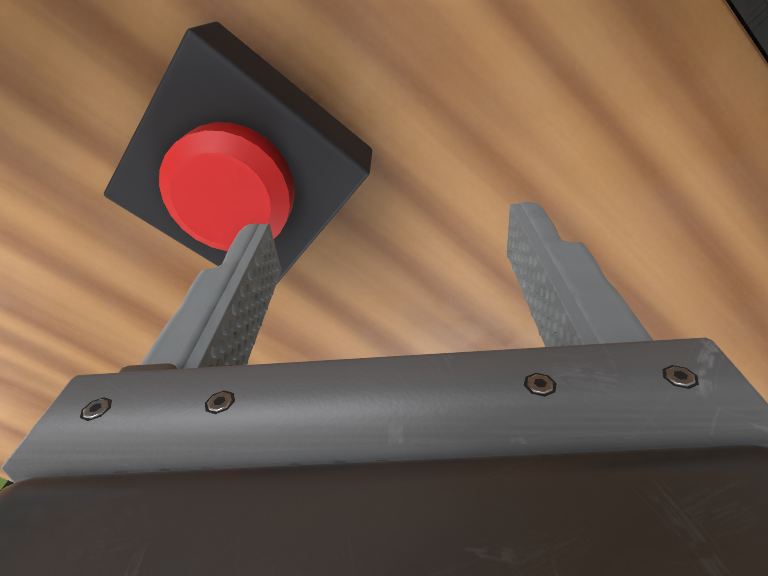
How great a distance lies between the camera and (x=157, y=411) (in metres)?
0.073

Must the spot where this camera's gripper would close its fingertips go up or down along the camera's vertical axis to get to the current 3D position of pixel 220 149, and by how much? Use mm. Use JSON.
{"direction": "up", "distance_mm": 38}

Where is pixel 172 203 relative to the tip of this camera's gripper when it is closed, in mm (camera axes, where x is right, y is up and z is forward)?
(-92, 18, 32)

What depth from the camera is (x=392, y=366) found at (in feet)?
0.251

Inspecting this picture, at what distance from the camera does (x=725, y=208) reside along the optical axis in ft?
0.900

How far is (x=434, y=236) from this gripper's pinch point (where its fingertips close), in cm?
12.9

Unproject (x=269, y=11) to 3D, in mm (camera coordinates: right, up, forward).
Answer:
(-55, 133, 221)

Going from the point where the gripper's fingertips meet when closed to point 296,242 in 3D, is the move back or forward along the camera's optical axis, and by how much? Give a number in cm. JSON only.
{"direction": "forward", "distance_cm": 6.3}

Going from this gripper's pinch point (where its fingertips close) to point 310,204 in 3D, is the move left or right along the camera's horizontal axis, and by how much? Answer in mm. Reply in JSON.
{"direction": "left", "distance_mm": 37}

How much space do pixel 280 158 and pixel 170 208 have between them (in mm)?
53

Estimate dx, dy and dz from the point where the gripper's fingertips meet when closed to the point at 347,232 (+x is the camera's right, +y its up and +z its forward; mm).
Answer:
(-25, 17, 124)

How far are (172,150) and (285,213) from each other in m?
0.051

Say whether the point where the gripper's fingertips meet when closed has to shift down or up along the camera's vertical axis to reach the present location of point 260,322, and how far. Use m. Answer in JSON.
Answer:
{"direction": "down", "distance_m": 0.028}

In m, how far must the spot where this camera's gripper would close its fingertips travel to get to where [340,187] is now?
0.059

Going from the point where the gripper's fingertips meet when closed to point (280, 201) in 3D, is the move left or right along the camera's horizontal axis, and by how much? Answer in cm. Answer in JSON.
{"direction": "left", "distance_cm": 4.7}

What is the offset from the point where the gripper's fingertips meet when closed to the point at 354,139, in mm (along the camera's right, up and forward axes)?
(-16, 54, 59)

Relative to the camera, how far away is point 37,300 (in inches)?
12.62

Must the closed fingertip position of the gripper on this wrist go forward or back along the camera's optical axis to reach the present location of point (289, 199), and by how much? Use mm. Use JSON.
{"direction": "forward", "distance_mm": 38}

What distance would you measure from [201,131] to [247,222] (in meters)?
0.040

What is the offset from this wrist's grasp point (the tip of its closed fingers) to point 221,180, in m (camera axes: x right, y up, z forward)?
(-0.069, 0.027, 0.026)
